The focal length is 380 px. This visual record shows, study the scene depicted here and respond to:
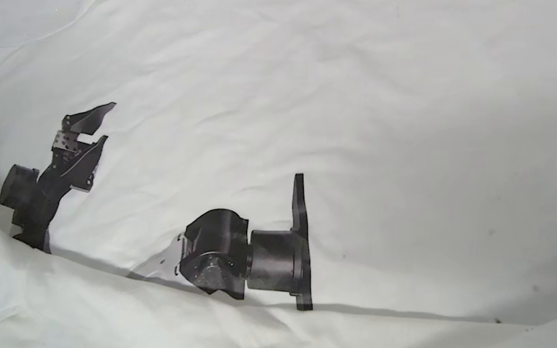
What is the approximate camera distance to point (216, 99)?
0.313m

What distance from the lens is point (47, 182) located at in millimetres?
355

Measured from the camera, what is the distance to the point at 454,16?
26.0 centimetres

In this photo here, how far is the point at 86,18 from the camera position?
0.391m

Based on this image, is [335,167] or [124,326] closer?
[335,167]

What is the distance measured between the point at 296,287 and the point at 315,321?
0.024 meters

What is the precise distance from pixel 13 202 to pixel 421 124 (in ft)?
1.181

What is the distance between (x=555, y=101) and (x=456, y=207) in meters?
0.089

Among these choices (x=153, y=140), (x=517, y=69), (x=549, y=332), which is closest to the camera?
(x=549, y=332)

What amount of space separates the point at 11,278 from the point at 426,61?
1.144 ft

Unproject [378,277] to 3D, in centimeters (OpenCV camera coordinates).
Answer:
(6.5, 6.2, 23.8)

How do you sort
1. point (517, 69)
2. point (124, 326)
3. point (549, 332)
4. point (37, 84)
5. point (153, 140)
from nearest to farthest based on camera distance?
1. point (549, 332)
2. point (517, 69)
3. point (124, 326)
4. point (153, 140)
5. point (37, 84)

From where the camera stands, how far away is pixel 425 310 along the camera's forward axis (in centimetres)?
22.4

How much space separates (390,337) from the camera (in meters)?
0.228

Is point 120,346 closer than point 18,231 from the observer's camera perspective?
Yes

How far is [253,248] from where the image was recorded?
0.889ft

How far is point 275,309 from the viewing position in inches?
10.09

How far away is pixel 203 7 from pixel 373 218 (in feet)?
0.761

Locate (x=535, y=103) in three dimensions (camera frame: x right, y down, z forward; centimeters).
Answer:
(16.6, -4.2, 22.8)

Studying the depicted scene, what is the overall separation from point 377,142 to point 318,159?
43 mm

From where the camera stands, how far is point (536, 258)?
0.688 ft

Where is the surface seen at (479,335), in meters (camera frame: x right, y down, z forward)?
(0.118, 0.088, 0.211)

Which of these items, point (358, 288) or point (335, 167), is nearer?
point (358, 288)
